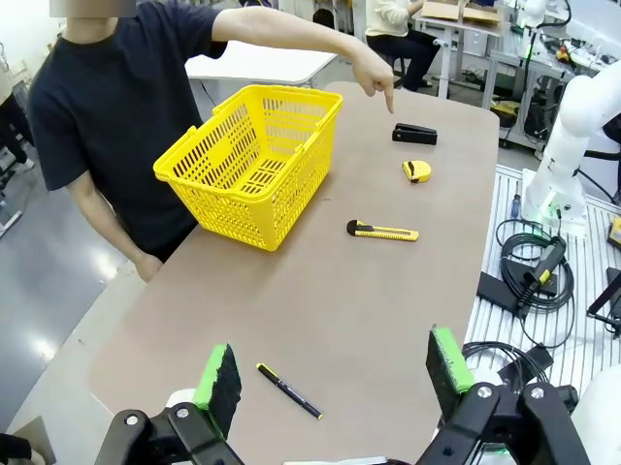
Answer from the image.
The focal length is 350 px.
Q: The yellow basket seen at [250, 160]: how wide? Give it in cm. Leave out the unit.
A: 28.3
Q: Which of the yellow utility knife seen at [381, 232] or the black stapler seen at [414, 134] is the shorter distance from the camera?
A: yellow utility knife
Q: What depth does the camera see the yellow-black tape measure seen at [418, 170] at? Give it in cm. Leave out the unit.
A: 78.1
